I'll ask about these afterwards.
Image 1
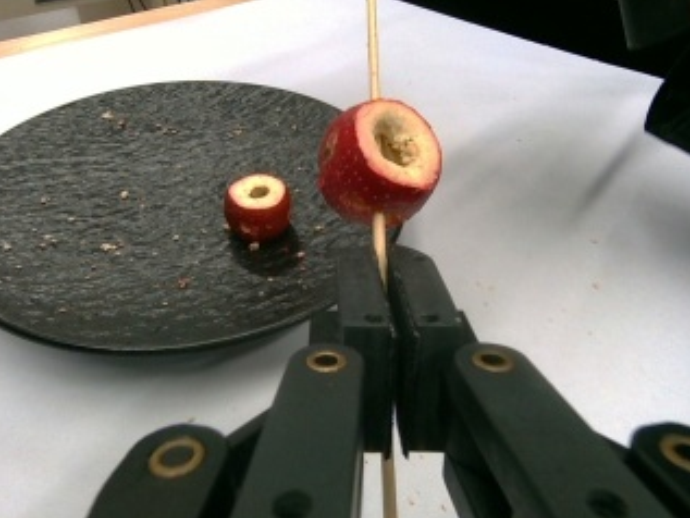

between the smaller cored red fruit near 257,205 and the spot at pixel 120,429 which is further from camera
the smaller cored red fruit near 257,205
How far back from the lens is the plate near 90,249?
199 millimeters
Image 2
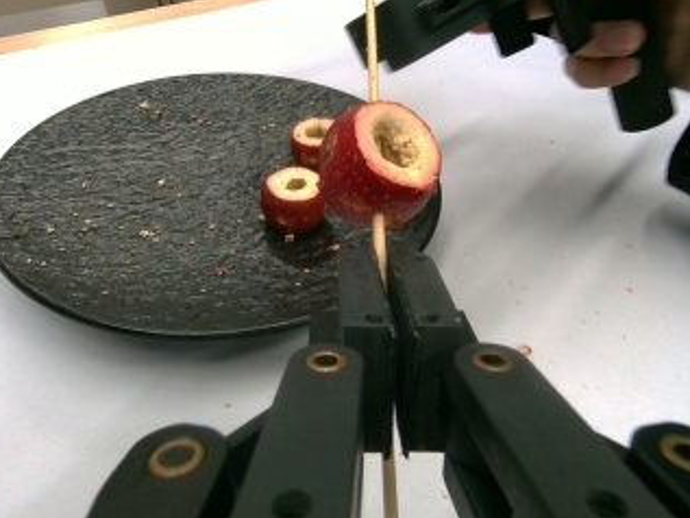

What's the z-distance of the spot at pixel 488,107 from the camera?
352 millimeters
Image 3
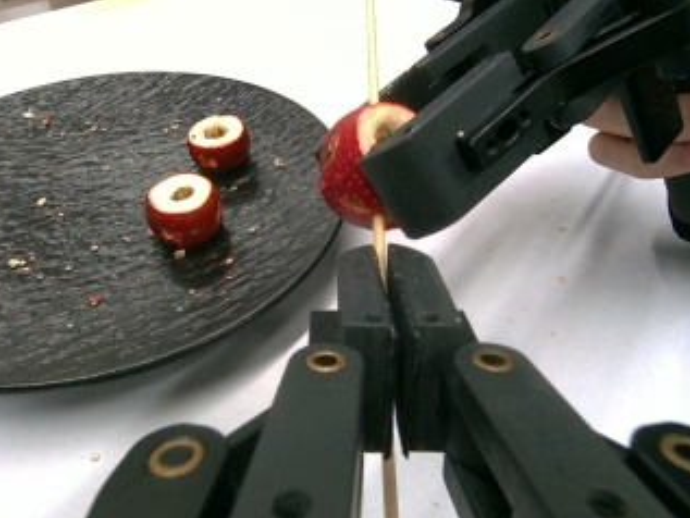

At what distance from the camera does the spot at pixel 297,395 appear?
63 millimeters
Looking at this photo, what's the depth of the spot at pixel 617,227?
233 millimeters
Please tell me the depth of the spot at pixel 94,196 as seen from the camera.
213 millimeters
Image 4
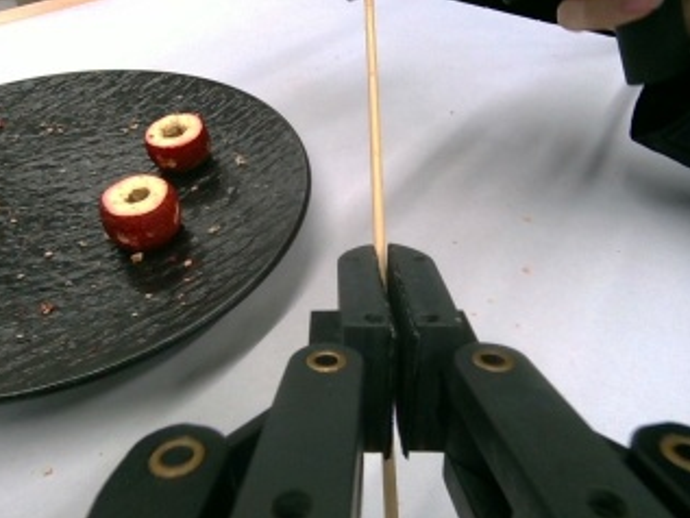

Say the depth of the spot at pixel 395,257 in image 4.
99 millimeters
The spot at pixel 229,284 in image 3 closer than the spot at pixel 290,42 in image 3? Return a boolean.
true
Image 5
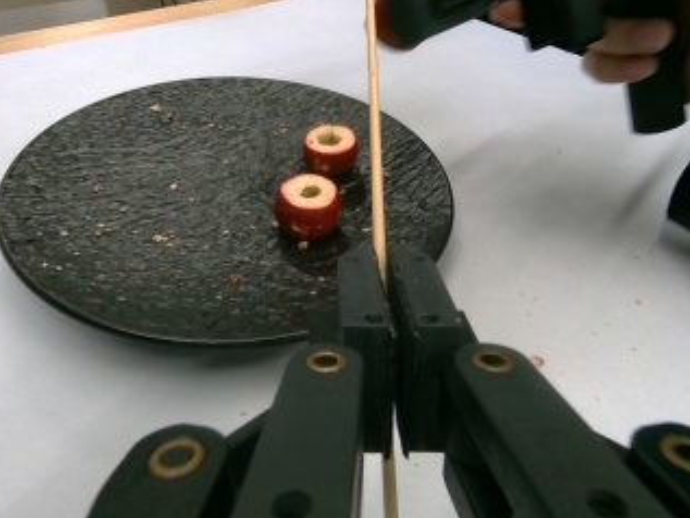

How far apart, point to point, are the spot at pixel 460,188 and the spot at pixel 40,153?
222 millimeters
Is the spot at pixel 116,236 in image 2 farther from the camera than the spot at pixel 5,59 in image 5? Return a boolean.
false
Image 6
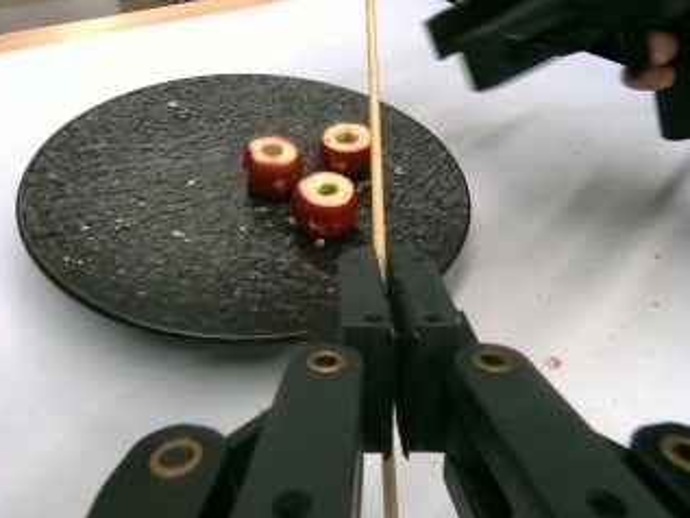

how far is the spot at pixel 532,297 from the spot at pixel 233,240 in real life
140 millimeters
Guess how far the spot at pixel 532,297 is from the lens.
222 millimeters
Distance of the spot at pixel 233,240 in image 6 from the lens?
210 millimeters
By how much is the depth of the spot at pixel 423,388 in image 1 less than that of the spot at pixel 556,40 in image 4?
312 millimeters
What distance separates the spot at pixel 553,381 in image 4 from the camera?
168 millimeters
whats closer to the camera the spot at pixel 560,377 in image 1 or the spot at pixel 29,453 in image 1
the spot at pixel 29,453 in image 1
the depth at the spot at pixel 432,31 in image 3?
407 millimeters
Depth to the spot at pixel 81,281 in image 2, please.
173 millimeters
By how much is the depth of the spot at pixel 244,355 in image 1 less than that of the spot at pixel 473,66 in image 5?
240 millimeters
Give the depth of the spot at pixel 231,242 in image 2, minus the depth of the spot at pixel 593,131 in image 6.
-139 millimeters
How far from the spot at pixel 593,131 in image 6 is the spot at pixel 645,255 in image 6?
134 millimeters
